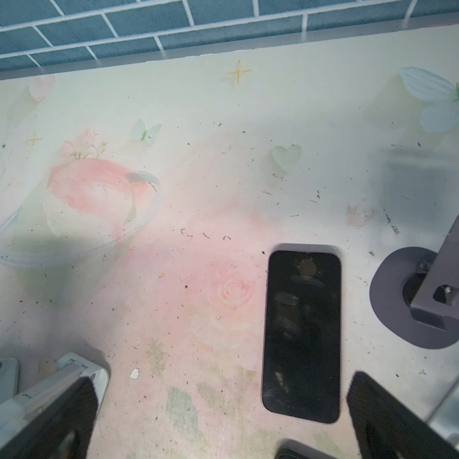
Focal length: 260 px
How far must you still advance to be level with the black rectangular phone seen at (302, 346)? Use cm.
About 11.7 centimetres.
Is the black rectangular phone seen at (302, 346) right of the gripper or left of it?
Right.
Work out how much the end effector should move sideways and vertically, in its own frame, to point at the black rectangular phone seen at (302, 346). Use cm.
8.3 centimetres right and 11.0 centimetres down.
